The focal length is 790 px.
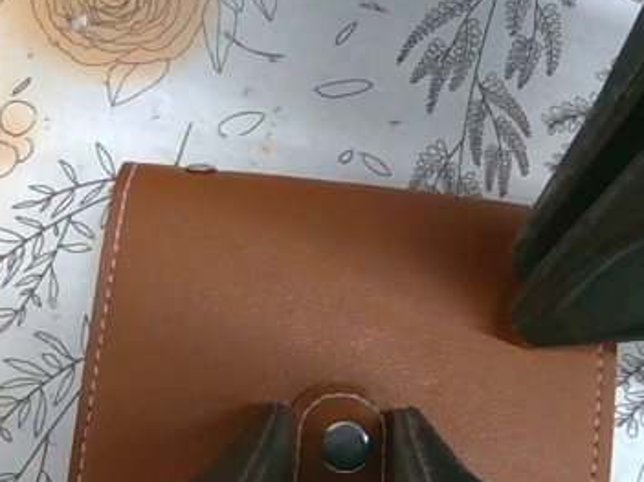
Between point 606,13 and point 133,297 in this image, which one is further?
point 606,13

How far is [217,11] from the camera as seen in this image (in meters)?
0.188

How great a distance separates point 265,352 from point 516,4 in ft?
0.339

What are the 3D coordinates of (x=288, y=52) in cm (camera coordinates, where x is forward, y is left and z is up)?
(18.6, 0.7, 4.3)

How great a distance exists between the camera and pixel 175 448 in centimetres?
14.8

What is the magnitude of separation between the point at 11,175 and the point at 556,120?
12.3 centimetres

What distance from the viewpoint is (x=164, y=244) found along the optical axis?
0.158 meters

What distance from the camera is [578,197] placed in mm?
134

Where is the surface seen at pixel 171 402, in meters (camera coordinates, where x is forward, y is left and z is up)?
(0.150, 0.029, -0.031)

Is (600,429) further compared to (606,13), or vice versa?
(606,13)

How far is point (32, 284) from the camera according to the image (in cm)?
17.1

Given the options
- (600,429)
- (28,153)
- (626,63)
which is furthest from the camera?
(28,153)

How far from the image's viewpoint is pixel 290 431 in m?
0.141

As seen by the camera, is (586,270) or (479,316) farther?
(479,316)

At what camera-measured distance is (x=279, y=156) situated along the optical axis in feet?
0.589

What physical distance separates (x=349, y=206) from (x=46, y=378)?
73mm

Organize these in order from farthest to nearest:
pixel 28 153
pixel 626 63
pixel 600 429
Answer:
pixel 28 153
pixel 600 429
pixel 626 63

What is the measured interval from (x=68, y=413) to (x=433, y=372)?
0.251 ft

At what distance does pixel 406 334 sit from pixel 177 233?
0.163ft

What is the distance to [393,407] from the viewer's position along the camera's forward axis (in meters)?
0.151

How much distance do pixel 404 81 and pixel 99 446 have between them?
0.340ft

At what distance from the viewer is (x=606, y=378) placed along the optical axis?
0.515ft

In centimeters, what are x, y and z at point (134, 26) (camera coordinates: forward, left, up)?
(18.7, 4.2, 4.8)
